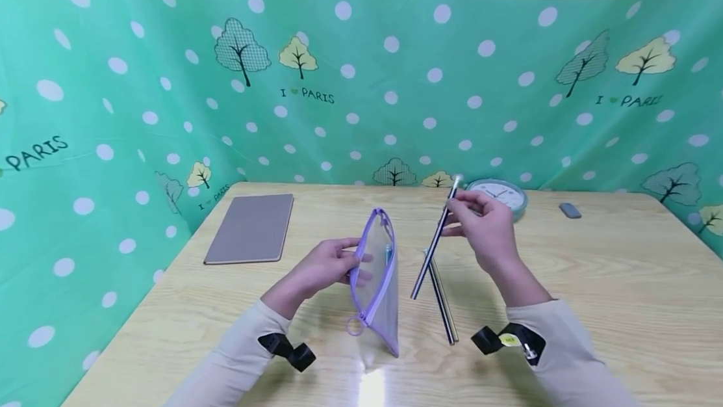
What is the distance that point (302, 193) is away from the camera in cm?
73.5

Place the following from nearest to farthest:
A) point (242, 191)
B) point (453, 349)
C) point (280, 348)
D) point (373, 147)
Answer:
point (280, 348) < point (453, 349) < point (373, 147) < point (242, 191)

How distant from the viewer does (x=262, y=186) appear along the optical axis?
0.772m

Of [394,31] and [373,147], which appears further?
[373,147]

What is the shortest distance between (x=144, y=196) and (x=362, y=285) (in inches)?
15.95

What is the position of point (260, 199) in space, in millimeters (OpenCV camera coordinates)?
(-242, -10, 714)

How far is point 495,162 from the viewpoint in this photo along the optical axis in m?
0.678

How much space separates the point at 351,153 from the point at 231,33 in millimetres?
334

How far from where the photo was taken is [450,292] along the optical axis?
50.8 centimetres

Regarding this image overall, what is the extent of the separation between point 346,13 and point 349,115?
19.4 cm

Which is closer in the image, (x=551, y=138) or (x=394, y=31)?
(x=394, y=31)

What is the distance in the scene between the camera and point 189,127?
2.119 feet

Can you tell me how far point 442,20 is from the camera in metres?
0.476

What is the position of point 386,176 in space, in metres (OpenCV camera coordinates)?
(0.059, -0.072, 0.731)

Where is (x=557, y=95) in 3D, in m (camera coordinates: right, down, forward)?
(0.363, -0.221, 0.562)

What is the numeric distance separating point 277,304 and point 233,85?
481mm

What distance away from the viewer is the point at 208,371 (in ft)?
1.128

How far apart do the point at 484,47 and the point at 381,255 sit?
0.418m

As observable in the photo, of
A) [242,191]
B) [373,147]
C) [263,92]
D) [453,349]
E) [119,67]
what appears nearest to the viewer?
[453,349]

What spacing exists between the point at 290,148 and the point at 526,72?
19.38 inches

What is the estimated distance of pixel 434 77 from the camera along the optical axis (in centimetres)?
54.2

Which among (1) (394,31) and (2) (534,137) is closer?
(1) (394,31)

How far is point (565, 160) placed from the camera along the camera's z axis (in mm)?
658
